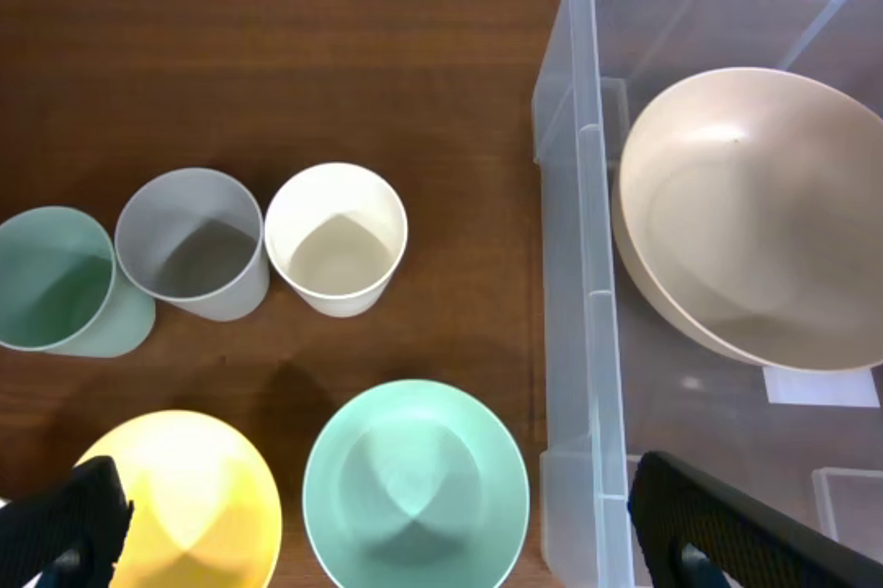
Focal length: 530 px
**which one closer to gripper, the mint bowl near (416, 481) or the grey cup near (195, 242)?**
The mint bowl.

**In the left-right direction, how far is the white cup near (334, 237) from the fingers? Round it.**
3 cm to the left.

**How far is the green cup near (46, 280) from the end effector fingertips? Round it.**
Approx. 30 cm.

**the depth at the yellow bowl near (187, 489)? Round it.**
Approx. 32 cm.

**What's the distance to the white cup near (334, 237) from the camera position? Round it.**
Approx. 36 cm.

**Shift the hand to face the yellow bowl near (187, 489): how much over and up or down? Round it.**
12 cm to the left and 17 cm down.

